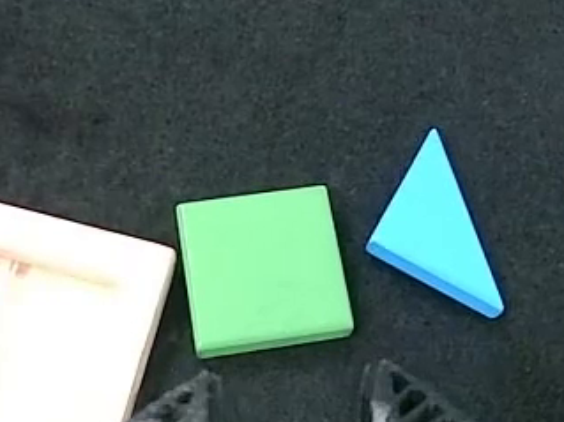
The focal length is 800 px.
To crop this photo so the blue triangle is cut out but the green square stays in, which side should be trimmed: right or left?
A) right
B) left
A)
Swinging the camera to the right, is the blue triangle lost from view later or earlier than the middle of the current shot?
A) later
B) earlier
A)
